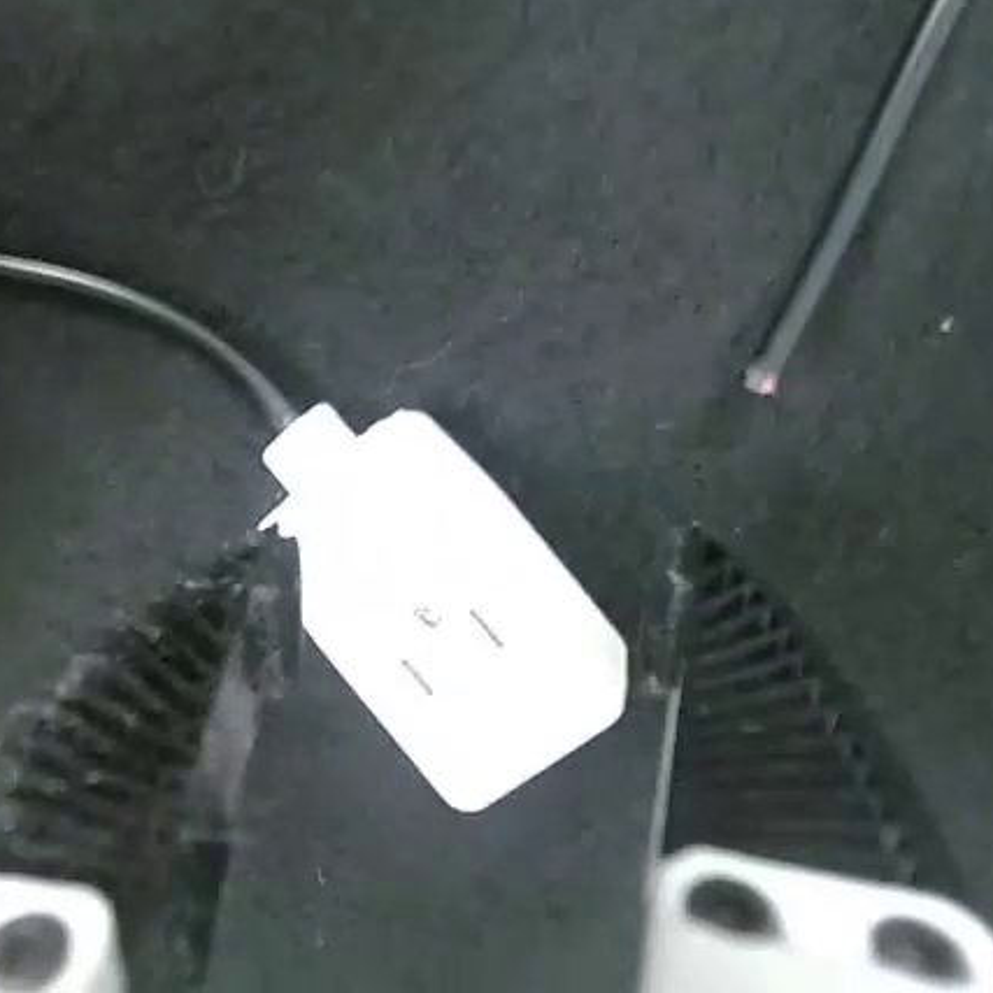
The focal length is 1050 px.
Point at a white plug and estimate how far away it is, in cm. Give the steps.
Location: (445, 610)
Edge pixels: (294, 425), (564, 757)
Size in pixels = sqrt((564 - 294)^2 + (757 - 425)^2) = 428 px
Actual size ≈ 5.8 cm
Depth = focal length * actual size / size in pixels = 1050 * 5.8 / 428 = 14.2 cm
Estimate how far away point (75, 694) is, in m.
0.10
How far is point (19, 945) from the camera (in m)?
0.07
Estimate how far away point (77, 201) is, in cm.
14.3
